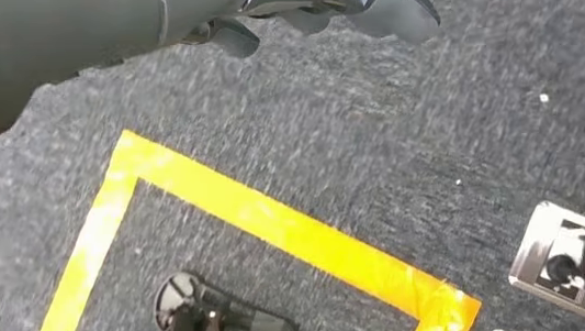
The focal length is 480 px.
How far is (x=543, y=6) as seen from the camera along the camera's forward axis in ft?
1.86

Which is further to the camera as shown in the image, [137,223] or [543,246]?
[137,223]

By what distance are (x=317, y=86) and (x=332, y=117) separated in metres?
0.05

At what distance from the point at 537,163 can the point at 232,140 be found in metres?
0.40

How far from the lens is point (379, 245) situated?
605 millimetres

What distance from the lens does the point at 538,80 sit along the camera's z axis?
1.848ft

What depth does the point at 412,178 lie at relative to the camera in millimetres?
599

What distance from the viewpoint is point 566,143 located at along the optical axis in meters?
0.55

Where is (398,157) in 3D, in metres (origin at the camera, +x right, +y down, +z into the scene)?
(0.137, -0.010, 0.606)

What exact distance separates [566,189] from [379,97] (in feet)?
0.83

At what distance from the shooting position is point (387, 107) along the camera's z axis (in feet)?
2.02

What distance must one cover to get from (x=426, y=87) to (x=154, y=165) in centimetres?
40.2

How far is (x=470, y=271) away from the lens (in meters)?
0.57

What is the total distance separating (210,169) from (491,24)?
0.42m

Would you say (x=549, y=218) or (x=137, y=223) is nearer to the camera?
(x=549, y=218)

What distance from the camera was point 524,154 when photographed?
56.2cm

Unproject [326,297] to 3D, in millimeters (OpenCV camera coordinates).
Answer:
(45, 173, 621)

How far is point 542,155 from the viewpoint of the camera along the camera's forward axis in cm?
55.6

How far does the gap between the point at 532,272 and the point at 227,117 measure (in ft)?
1.46

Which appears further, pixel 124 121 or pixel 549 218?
pixel 124 121

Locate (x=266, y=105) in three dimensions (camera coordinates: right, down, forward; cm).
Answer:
(-3.5, -8.3, 66.5)
